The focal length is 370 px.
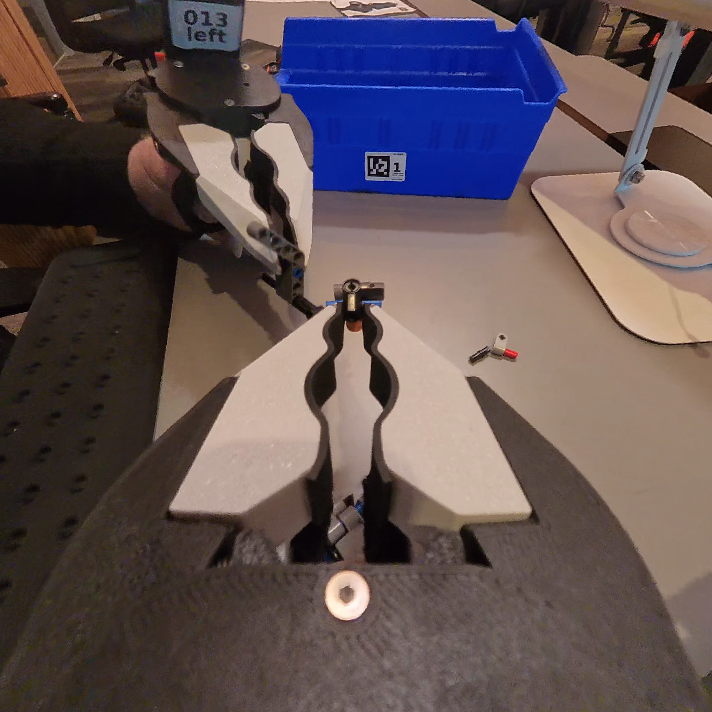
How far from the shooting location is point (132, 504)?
0.214ft

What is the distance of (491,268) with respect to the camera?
0.317 metres

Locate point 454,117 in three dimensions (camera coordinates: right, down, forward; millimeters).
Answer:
(84, -205, 309)

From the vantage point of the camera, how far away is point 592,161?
41.6 cm

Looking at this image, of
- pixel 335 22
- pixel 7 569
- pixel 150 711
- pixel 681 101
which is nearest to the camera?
pixel 150 711

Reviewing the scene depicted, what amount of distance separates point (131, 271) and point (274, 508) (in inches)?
11.67

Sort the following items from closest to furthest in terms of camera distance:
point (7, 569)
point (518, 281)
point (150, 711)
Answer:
point (150, 711) → point (7, 569) → point (518, 281)

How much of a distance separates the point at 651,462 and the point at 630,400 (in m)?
0.041

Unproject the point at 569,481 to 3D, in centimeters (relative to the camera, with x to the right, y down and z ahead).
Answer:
(4.0, 2.3, 7.1)

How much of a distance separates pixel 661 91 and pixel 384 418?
39.0cm

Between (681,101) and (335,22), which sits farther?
(681,101)

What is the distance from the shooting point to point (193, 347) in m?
0.272

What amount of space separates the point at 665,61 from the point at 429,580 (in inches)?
15.70

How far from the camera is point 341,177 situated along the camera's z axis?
374 mm

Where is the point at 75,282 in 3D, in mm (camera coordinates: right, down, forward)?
(-221, -58, 284)

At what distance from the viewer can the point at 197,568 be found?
5.7 centimetres

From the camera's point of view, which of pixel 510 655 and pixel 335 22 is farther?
pixel 335 22

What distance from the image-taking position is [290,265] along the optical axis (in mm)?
180

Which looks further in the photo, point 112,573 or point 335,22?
point 335,22

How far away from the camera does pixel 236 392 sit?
0.089 m

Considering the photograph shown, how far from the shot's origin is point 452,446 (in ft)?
0.254

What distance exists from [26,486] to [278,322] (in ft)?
0.569

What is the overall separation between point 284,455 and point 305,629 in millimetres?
31
